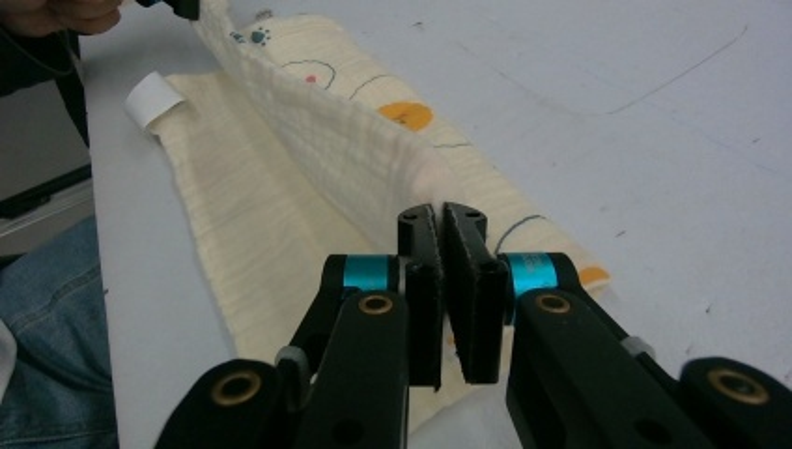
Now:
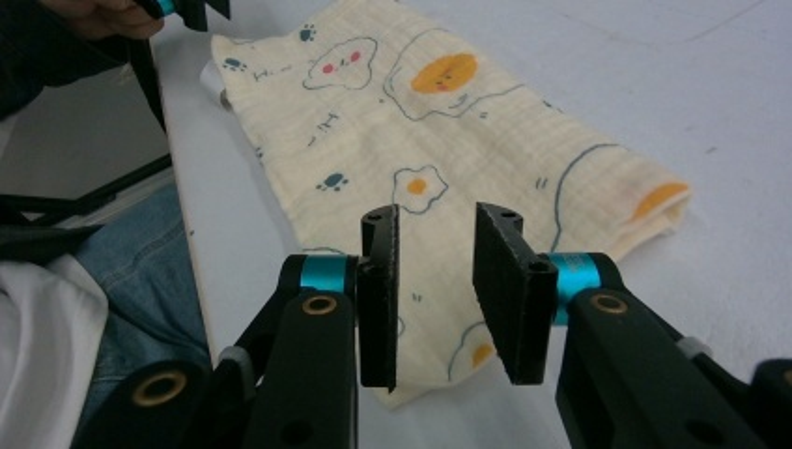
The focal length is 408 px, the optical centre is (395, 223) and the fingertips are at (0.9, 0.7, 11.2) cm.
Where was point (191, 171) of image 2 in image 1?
[110, 218]
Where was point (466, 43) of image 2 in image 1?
[420, 96]
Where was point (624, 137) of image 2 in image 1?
[547, 212]
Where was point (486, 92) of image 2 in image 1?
[438, 142]
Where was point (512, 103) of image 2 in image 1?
[461, 158]
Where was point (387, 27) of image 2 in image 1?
[347, 60]
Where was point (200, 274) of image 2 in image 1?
[112, 338]
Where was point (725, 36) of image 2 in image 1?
[641, 113]
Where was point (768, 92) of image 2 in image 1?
[673, 177]
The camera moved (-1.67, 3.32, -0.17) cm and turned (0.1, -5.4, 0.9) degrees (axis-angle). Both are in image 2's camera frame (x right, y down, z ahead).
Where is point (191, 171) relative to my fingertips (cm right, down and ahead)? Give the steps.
In image 1: (110, 218)
Lens distortion: small
Corrected for the turn = (110, 218) rotated by (-0.1, 5.4, -0.9) degrees = (164, 223)
Disparity in y = 223 − 171 = 52 px
Pixels from centre = 223 − 223 = 0 px
Depth = (focal length × move down − pixels from centre × move ahead) / disparity = (408 × 3.32 − 0 × (-0.17)) / 52 = (1354.56 − 0) / 52 = 1354.56 / 52 = 26.0 cm
Right of the camera = (x − centre x) × depth / focal length = (191 − 395) × 26.0 / 408 = -13.0 cm
Down from the camera = (y − centre y) × depth / focal length = (171 − 223) × 26.0 / 408 = -3.3 cm
Offset = (right, down, depth) − fingertips = (-13.0, -3.3, 26.0) − (0.9, 0.7, 11.2) = (-13.9, -4.0, 14.8) cm
Between the fingers? no
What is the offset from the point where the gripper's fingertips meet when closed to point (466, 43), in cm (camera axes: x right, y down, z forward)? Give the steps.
In image 1: (420, 96)
Lens distortion: small
Corrected for the turn = (420, 96) rotated by (-0.1, 5.4, -0.9) degrees = (457, 95)
Disparity in y = 95 − 43 = 52 px
Pixels from centre = 95 − 223 = -128 px
Depth = (focal length × move down − pixels from centre × move ahead) / disparity = (408 × 3.32 − (-128) × (-0.17)) / 52 = (1354.56 − 21.76) / 52 = 1332.8 / 52 = 25.6 cm
Right of the camera = (x − centre x) × depth / focal length = (466 − 395) × 25.6 / 408 = 4.5 cm
Down from the camera = (y − centre y) × depth / focal length = (43 − 223) × 25.6 / 408 = -11.3 cm
Offset = (right, down, depth) − fingertips = (4.5, -11.3, 25.6) − (0.9, 0.7, 11.2) = (3.6, -12.0, 14.4) cm
Between the fingers? no
